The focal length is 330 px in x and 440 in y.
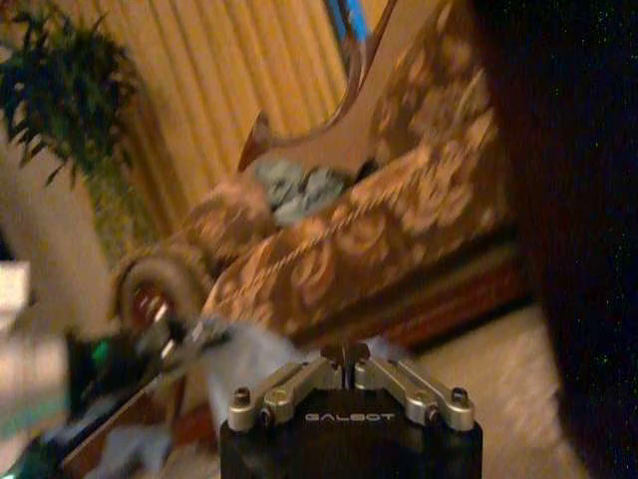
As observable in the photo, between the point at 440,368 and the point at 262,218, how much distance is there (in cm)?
72.4

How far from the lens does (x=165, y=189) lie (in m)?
2.624

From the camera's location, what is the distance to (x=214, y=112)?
2494mm

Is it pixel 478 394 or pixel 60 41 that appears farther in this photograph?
pixel 60 41

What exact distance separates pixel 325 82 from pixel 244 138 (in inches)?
27.70

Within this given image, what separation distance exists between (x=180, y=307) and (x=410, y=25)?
1492mm

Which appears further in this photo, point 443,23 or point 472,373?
point 443,23

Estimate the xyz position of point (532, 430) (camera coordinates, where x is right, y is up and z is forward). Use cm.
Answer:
(43.9, -28.7, 67.0)

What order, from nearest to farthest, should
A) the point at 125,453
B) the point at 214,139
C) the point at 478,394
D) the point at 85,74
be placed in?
the point at 478,394 → the point at 125,453 → the point at 85,74 → the point at 214,139

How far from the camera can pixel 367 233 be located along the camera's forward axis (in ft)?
2.919

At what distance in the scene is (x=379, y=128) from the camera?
1.461 metres

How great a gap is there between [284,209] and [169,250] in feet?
1.753

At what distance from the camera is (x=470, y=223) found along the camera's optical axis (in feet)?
2.740

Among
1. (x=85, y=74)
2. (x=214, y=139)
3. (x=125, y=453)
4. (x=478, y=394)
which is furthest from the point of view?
(x=214, y=139)

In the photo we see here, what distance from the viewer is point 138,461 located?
52.01 inches

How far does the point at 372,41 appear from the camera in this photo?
69.32 inches

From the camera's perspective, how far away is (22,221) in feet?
6.710

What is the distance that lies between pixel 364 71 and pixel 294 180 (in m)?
0.606

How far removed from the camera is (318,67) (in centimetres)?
229.6

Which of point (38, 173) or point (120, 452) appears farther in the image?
point (38, 173)

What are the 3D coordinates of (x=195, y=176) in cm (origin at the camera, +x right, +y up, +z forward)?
(-101.7, 42.6, 261.1)

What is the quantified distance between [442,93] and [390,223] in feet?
2.459

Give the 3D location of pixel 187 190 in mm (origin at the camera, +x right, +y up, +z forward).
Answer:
(-1091, 344, 2634)
